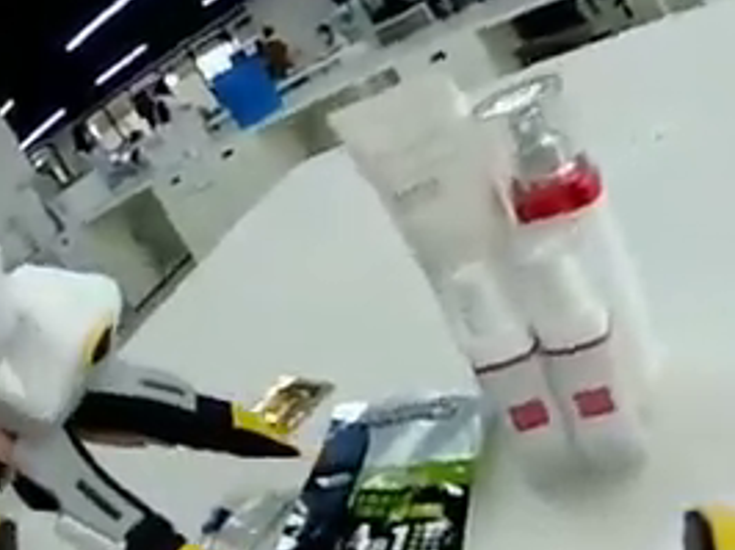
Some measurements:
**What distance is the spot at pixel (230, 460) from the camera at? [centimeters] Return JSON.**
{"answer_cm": 39.7}

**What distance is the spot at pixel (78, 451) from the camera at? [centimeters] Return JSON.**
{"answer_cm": 23.6}

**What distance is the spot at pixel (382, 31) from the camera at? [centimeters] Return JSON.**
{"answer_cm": 360.2}

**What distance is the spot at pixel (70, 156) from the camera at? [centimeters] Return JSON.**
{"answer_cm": 505.0}

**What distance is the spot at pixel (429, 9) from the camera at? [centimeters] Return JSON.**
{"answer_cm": 353.9}

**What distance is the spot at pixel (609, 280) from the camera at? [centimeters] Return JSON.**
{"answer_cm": 21.9}

